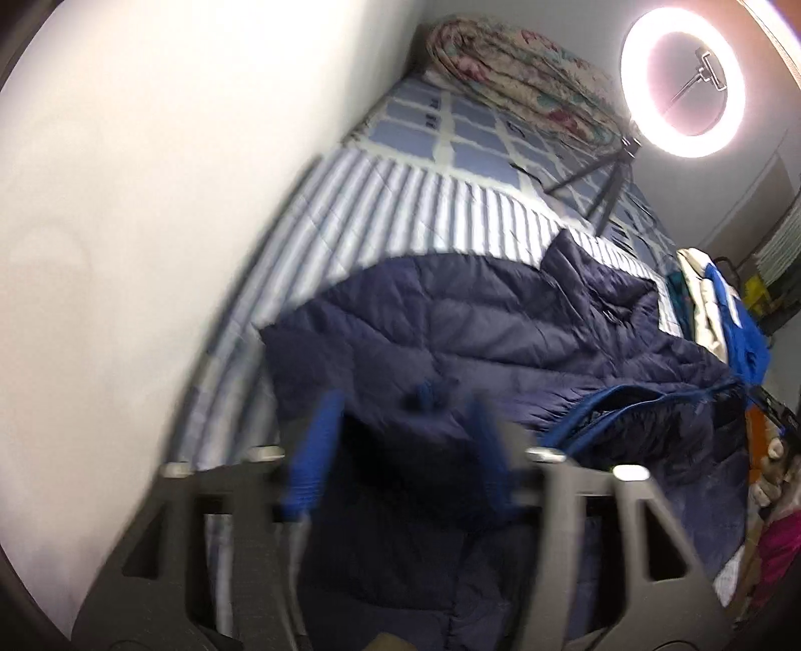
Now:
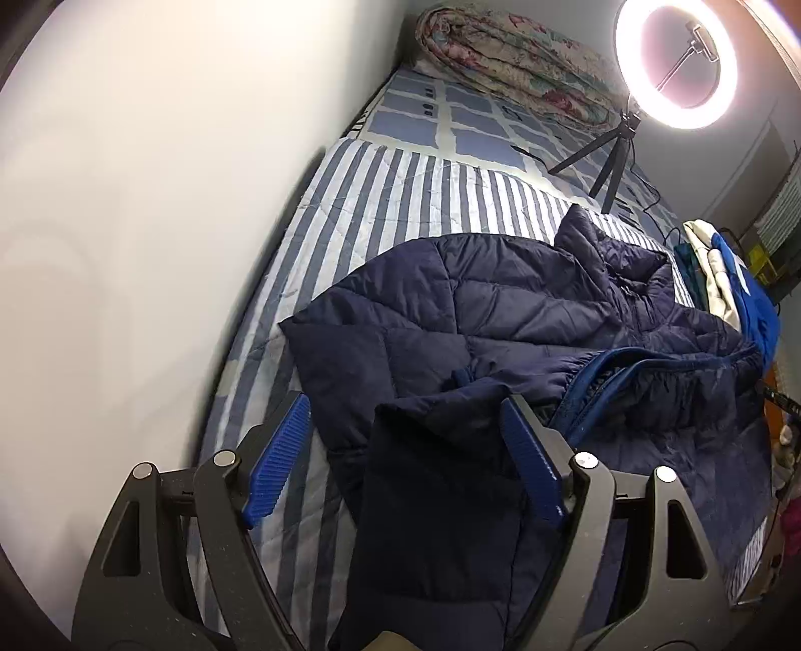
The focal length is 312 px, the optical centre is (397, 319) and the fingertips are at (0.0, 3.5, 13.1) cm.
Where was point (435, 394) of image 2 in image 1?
[395, 406]
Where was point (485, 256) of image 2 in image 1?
[464, 275]
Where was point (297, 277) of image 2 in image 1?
[277, 281]
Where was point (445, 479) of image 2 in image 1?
[395, 487]
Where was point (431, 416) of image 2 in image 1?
[384, 427]
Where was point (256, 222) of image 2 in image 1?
[243, 225]
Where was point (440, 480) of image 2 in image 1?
[390, 487]
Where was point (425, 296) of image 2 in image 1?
[397, 310]
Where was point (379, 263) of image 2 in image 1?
[358, 276]
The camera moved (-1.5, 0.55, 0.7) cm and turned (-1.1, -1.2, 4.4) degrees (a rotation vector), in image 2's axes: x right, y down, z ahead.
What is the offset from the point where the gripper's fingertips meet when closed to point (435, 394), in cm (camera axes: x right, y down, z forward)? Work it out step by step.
Same point in image 1: (395, 406)
Lens distortion: small
Corrected for the turn = (395, 406) rotated by (1.1, 1.2, -4.4) degrees = (408, 399)
Parallax in x = 408 − 435 = -27 px
Pixels from centre = 408 − 397 = 11 px
Depth = (focal length × move right − pixels from centre × move ahead) ÷ parallax = (312 × (-1.5) − 11 × 0.7) ÷ (-27) = (-468 − 7.7) ÷ (-27) = -475.7 ÷ (-27) = 17.6 cm
Right of the camera = (x − centre x) × depth ÷ focal length = (435 − 397) × 17.6 ÷ 312 = 2.1 cm
Down from the camera = (y − centre y) × depth ÷ focal length = (394 − 319) × 17.6 ÷ 312 = 4.2 cm
Offset = (right, down, depth) − fingertips = (2.1, 4.2, 17.6) − (0.0, 3.5, 13.1) = (2.1, 0.7, 4.5) cm
Between the fingers? no
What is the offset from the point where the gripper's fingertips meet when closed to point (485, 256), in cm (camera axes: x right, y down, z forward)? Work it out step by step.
Same point in image 1: (464, 275)
Lens distortion: too large to triangulate
Depth ≈ 25.1 cm
Right of the camera ≈ 7.4 cm
Down from the camera ≈ -5.3 cm
Offset = (right, down, depth) − fingertips = (7.4, -5.3, 25.1) − (0.0, 3.5, 13.1) = (7.4, -8.8, 12.0) cm
Between the fingers? no
